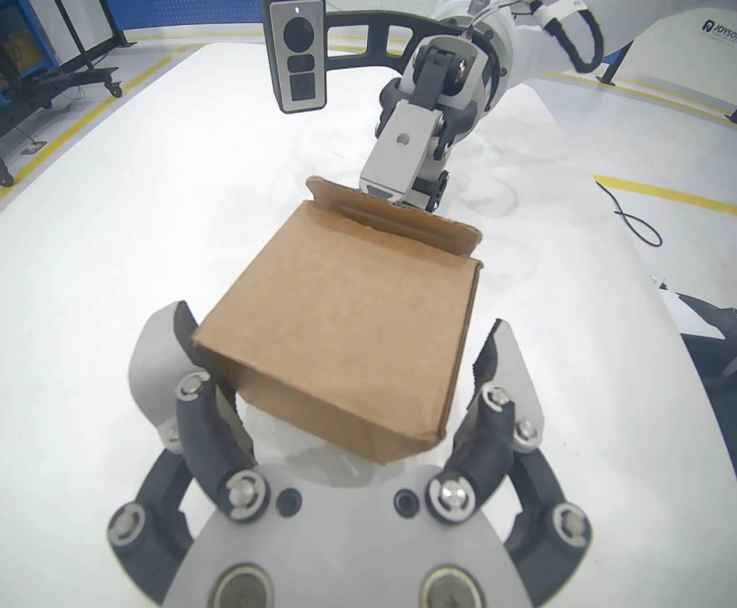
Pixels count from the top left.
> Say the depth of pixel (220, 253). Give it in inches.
8.3 in
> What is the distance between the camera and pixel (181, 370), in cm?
8.6 cm
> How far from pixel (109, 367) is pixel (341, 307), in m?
0.159 m
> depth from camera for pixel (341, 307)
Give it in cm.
9.9 cm
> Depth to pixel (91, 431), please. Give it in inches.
5.5 in
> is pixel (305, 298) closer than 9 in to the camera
yes
